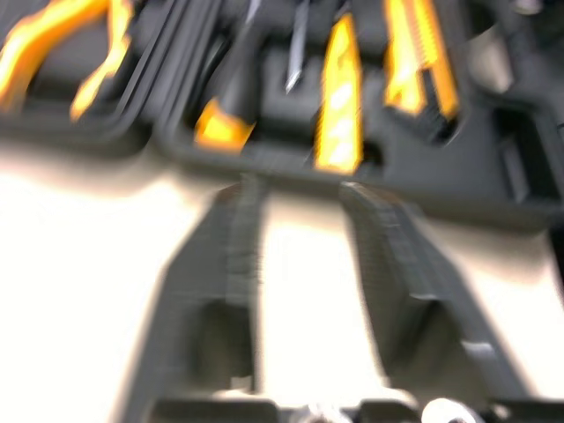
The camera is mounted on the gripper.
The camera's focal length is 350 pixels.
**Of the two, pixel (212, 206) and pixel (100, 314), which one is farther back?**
Pixel (100, 314).

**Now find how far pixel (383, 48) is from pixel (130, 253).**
19.5 cm.

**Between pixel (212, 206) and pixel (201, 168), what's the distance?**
9.4 cm.

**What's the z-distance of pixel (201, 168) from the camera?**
16.4 cm.

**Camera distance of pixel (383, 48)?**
22.3 cm.

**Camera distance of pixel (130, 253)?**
15.7 cm.

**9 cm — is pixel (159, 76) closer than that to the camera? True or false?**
False.

